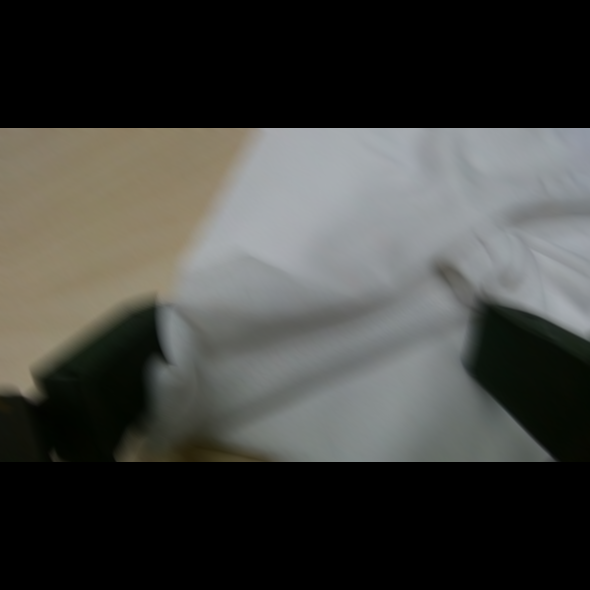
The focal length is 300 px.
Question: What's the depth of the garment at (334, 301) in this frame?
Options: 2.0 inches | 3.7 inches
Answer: 3.7 inches

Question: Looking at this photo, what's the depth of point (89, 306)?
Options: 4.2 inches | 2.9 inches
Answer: 4.2 inches

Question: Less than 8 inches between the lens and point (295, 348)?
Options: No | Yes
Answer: Yes

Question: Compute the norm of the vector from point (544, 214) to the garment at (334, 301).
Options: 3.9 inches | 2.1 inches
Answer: 3.9 inches

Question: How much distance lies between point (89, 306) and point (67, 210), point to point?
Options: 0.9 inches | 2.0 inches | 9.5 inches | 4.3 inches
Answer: 2.0 inches

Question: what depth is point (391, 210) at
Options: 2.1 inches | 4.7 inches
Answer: 4.7 inches

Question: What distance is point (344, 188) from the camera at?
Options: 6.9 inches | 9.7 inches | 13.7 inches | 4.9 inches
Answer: 4.9 inches

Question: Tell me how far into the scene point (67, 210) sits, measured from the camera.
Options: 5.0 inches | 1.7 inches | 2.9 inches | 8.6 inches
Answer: 5.0 inches

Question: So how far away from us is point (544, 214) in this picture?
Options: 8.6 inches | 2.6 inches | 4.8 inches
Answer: 4.8 inches

